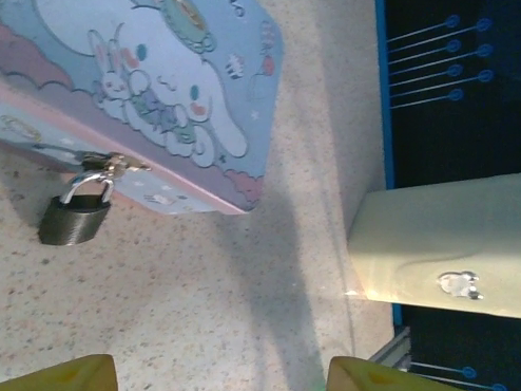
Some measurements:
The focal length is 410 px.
Sliding the tin near column 5, row 48 straight sideways out of the frame, which way is the shorter trip, left or right?
A) left
B) right
A) left

Sorting detections by x descending, would the tin near column 5, row 48 come after or before an object sitting exactly at the image centre?
A) after
B) before
A) after

